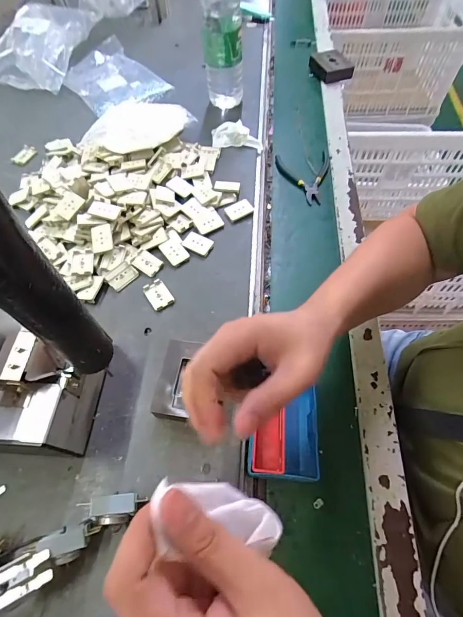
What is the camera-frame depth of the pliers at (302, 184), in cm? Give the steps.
Edge pixels: (275, 165), (329, 165)
Actual size parallel to the image plane ≈ 9.2 cm
Apparent size = 329 - 275 = 54 px
Focal length ≈ 340 px
Depth = focal length * actual size / apparent size = 340 * 9.2 / 54 = 57.9 cm
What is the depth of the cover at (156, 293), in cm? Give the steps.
Edge pixels: (148, 284), (164, 309)
Actual size parallel to the image plane ≈ 3.8 cm
Apparent size = sqrt((164 - 148)^2 + (309 - 284)^2) = 30 px
Depth = focal length * actual size / apparent size = 340 * 3.8 / 30 = 43.1 cm
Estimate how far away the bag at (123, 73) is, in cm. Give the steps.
Edge pixels: (102, 42), (160, 98)
Actual size parallel to the image plane ≈ 16.0 cm
Apparent size = sqrt((160 - 102)^2 + (98 - 42)^2) = 81 px
Depth = focal length * actual size / apparent size = 340 * 16.0 / 81 = 67.2 cm
